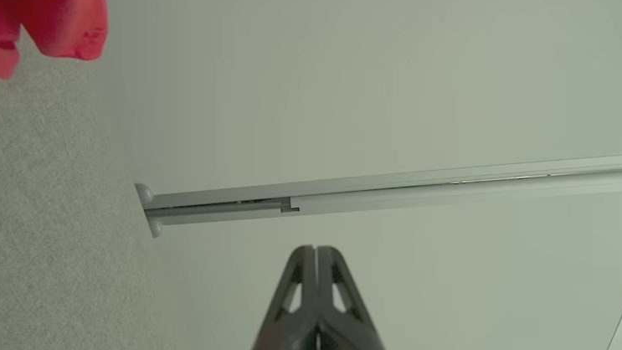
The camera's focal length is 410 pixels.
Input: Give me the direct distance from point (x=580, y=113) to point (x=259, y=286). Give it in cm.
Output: 69.4 cm.
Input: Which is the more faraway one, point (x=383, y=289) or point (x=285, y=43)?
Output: Point (x=383, y=289).
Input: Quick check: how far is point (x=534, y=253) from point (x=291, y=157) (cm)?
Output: 55.7 cm.
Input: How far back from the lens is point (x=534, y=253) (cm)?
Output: 84.3 cm.
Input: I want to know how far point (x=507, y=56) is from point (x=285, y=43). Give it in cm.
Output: 35.9 cm.
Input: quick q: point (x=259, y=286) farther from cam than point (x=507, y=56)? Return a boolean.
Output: True
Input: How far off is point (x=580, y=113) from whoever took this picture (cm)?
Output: 72.7 cm.
